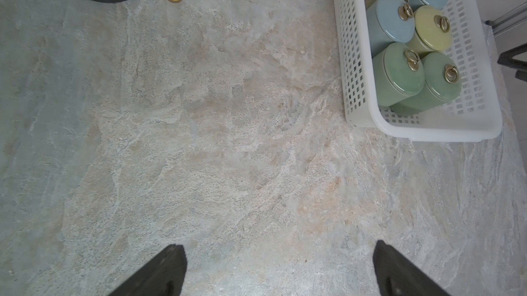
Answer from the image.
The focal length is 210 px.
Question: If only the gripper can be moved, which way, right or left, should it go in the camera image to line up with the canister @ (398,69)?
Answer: right

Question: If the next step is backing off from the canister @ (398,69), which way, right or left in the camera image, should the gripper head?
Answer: left

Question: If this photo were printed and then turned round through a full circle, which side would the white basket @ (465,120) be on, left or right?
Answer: right

